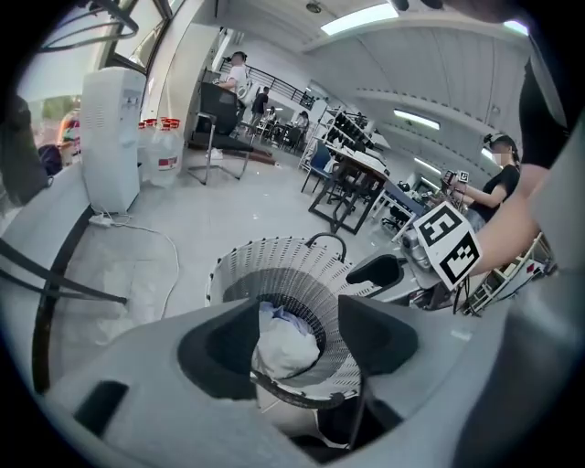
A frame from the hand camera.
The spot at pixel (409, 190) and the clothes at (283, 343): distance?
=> Approx. 3644 mm.
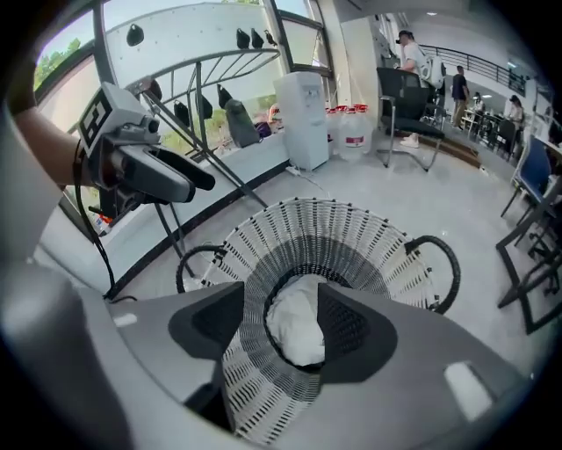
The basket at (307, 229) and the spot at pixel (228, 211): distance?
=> Approx. 863 mm.
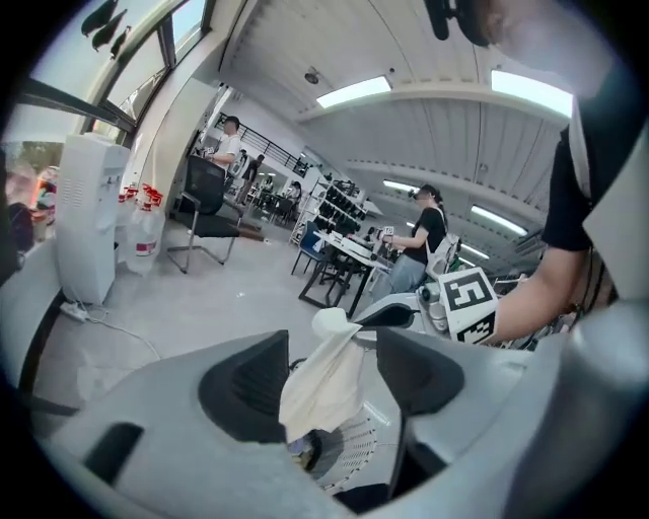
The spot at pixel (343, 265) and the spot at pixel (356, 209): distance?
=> Approx. 2814 mm.
